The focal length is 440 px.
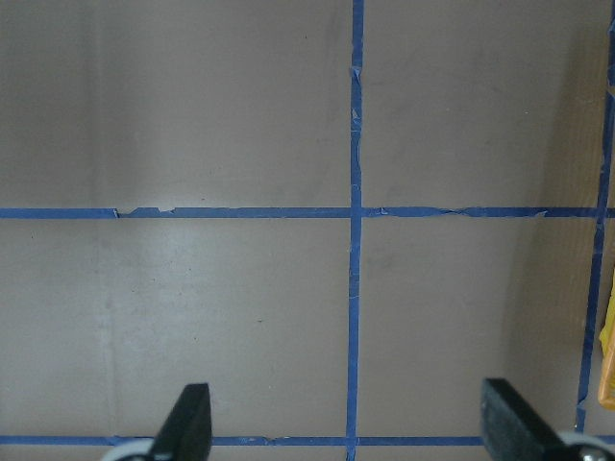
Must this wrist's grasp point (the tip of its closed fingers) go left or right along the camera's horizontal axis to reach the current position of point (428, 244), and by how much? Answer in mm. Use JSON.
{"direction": "right", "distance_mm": 100}

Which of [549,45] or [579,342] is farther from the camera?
[579,342]

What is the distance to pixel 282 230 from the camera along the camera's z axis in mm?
429

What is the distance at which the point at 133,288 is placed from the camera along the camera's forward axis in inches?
17.22

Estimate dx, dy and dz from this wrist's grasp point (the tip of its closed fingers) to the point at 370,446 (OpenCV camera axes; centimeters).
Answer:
(4.8, 16.7, 30.0)

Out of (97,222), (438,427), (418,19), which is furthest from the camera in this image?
(438,427)

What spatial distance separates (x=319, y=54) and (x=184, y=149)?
0.154m

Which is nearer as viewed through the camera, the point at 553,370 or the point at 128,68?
the point at 128,68

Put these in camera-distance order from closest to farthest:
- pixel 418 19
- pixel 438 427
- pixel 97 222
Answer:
pixel 418 19 → pixel 97 222 → pixel 438 427

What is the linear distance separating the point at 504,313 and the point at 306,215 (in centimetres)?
21.9

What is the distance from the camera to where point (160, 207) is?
1.399ft

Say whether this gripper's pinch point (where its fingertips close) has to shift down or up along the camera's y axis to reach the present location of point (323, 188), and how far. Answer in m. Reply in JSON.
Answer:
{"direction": "up", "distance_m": 0.097}

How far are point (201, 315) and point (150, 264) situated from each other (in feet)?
0.231

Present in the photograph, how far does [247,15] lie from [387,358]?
354 mm

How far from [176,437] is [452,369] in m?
0.389

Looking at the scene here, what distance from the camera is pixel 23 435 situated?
45.9cm

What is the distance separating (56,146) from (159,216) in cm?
11.6

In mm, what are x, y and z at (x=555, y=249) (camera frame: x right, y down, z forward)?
(236, 21, 431)

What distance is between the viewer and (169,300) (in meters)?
0.439

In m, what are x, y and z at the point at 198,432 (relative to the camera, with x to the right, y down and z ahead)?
(-0.033, 0.060, 0.129)

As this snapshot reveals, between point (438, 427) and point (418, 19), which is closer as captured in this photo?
point (418, 19)

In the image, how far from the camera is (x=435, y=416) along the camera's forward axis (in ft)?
1.492

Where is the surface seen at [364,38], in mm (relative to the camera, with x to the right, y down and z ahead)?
(47, -172, 405)

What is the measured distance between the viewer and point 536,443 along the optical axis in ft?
0.362

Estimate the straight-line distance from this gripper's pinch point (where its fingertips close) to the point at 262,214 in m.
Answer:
0.283

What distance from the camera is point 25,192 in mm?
425

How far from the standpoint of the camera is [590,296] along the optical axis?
0.437 meters
